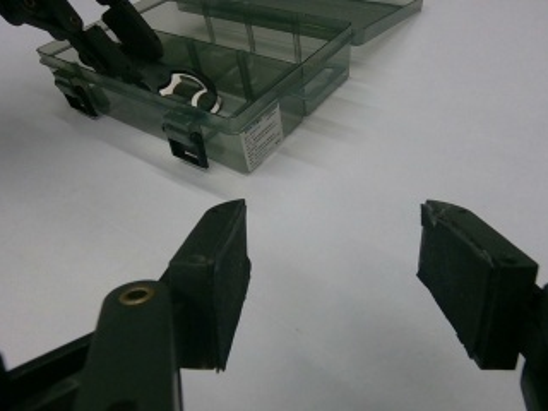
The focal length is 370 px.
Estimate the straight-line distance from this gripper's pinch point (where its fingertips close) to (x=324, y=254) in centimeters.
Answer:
7.1

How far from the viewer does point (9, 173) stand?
25.8 cm

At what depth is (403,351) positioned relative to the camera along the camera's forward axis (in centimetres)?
14.4

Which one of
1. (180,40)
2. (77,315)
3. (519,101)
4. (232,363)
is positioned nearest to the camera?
(232,363)

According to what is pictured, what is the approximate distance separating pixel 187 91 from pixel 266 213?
12.3 cm

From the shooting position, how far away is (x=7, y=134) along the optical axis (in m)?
0.291

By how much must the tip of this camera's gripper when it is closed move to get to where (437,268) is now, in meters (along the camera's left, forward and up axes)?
(-0.022, -0.023, -0.009)

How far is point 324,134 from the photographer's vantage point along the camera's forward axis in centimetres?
24.0

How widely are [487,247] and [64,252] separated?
0.203m

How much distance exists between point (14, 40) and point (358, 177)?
1.355 ft

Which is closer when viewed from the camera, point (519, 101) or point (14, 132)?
point (519, 101)

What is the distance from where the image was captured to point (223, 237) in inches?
3.16

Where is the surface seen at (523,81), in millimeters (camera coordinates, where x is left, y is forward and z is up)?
(-177, 250, 88)

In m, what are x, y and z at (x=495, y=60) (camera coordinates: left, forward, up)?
(-0.170, 0.271, 0.111)

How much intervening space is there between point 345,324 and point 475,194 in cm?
10.2

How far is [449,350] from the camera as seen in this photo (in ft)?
0.463

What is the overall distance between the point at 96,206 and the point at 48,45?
0.153 metres

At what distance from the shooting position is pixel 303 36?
28.4 centimetres

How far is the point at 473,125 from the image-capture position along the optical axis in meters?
0.226

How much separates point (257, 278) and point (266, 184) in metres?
0.062

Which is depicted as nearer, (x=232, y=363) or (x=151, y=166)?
(x=232, y=363)

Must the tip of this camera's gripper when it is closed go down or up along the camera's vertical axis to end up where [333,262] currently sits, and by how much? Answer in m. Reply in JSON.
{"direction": "down", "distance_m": 0.021}

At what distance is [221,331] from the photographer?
0.246 feet

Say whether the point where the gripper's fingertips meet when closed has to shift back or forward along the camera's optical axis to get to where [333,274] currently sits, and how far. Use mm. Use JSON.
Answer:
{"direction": "forward", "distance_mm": 60}

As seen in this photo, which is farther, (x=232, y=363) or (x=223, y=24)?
(x=223, y=24)

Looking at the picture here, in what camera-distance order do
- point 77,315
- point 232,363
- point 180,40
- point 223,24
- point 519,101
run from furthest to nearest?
1. point 223,24
2. point 180,40
3. point 519,101
4. point 77,315
5. point 232,363

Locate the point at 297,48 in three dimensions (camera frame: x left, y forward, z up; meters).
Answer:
(-0.019, 0.296, 0.125)
